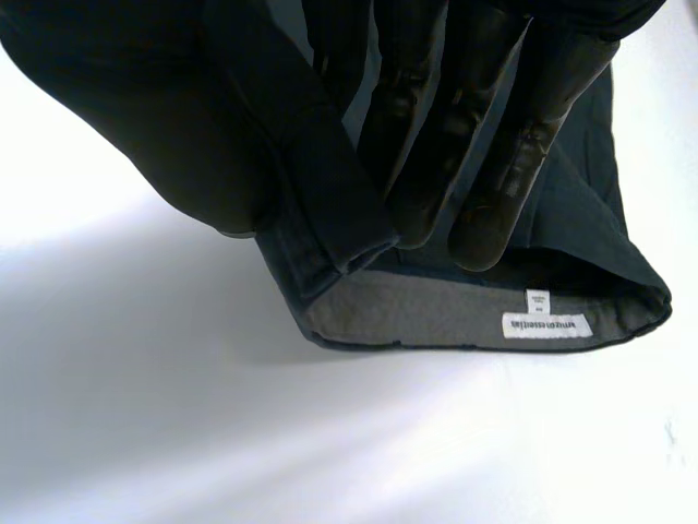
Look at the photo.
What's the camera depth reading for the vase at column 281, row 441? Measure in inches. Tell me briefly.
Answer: I don't see any vase in this image.
